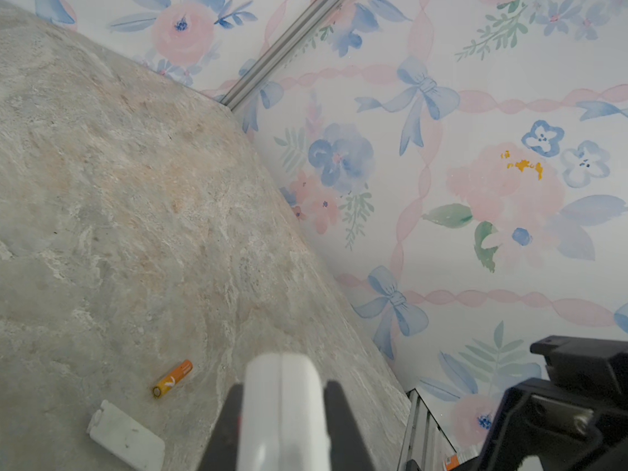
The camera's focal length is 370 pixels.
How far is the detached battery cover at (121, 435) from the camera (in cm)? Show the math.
Physical span ~ 6.2 cm
Endpoints: (92, 415), (162, 464)
Apparent span = sqrt((162 - 92)**2 + (464 - 415)**2) = 85 px
Depth = focal length * physical span / apparent span = 370 * 6.2 / 85 = 27.0 cm
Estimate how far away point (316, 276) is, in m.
0.703
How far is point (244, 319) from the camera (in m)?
0.452
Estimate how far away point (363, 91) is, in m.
0.822
